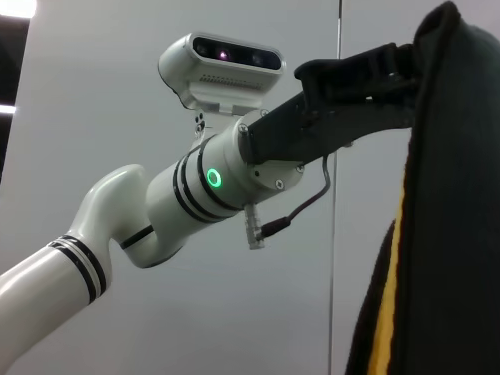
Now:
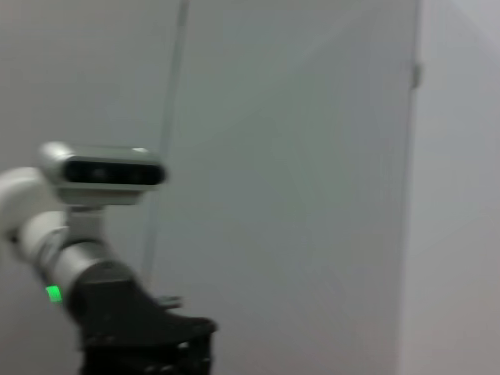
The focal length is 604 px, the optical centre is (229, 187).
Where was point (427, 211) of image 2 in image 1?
out of view
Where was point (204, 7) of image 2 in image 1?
out of view
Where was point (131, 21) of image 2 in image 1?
[288, 26]
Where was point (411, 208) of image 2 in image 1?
out of view
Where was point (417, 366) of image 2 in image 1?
out of view
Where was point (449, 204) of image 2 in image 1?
out of view
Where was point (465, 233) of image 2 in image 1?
out of view
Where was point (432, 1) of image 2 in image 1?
out of view
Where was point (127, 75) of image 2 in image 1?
[292, 81]
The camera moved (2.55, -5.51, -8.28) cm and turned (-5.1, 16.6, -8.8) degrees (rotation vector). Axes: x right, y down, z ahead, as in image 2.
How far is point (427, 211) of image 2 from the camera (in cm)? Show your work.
Match in image 1: out of view, so can't triangulate
Depth by eye ≈ 97.9 cm
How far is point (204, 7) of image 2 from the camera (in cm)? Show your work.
Match in image 1: out of view, so can't triangulate
Depth by eye ≈ 93.2 cm
